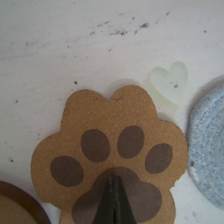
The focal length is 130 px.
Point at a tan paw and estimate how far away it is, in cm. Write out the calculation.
Location: (104, 119)
Opposite edges: (31, 157), (187, 157)
Span in the image = 187 - 31 = 156 px
Physical span ≈ 11.8 cm
Distance = focal length * physical span / span in the image = 130 * 11.8 / 156 = 9.8 cm
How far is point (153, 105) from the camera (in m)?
0.10
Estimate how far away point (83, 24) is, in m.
0.10
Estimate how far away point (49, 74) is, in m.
0.10
